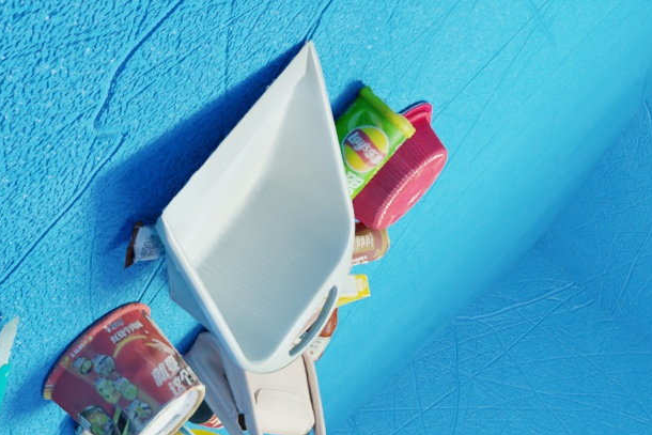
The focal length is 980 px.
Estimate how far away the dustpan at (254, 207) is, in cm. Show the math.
Opposite edges: (311, 44), (254, 372)
Actual size ≈ 30.1 cm
Size in the image = √((311 - 254)² + (372 - 44)²) = 333 px
Depth = focal length × actual size / size in the image = 980 × 30.1 / 333 = 88.6 cm
